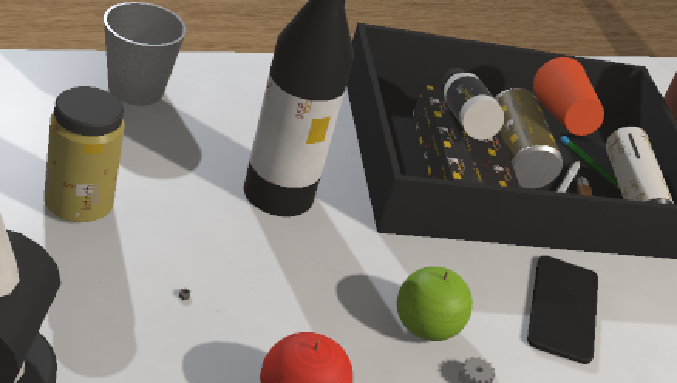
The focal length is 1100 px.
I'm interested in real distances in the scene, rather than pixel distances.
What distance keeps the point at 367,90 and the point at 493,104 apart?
155 mm

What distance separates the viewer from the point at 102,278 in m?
1.033

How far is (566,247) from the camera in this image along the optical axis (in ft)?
4.007

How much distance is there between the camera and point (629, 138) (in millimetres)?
1319

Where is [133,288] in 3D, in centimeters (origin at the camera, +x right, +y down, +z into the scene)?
(-18.7, 8.9, 103.3)

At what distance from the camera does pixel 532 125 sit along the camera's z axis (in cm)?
127.7

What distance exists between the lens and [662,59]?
5.371ft

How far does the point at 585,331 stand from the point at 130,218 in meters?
0.472

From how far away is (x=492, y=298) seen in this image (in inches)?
44.54

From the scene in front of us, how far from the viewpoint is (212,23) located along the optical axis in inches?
110.43

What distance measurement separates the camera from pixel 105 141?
1.023 m

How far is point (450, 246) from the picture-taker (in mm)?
1182

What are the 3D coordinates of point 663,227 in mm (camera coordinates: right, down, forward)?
(369, 41, 1219)

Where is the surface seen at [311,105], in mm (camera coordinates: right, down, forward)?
(-25, -83, 1068)
